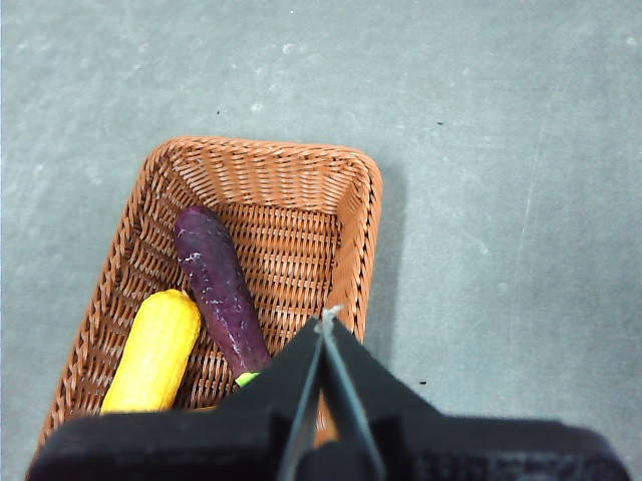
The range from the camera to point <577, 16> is 48cm.
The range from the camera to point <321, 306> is 36cm.
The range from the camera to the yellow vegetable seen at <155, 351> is 31cm.
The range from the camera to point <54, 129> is 47cm.
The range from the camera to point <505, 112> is 44cm.
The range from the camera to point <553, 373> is 34cm.
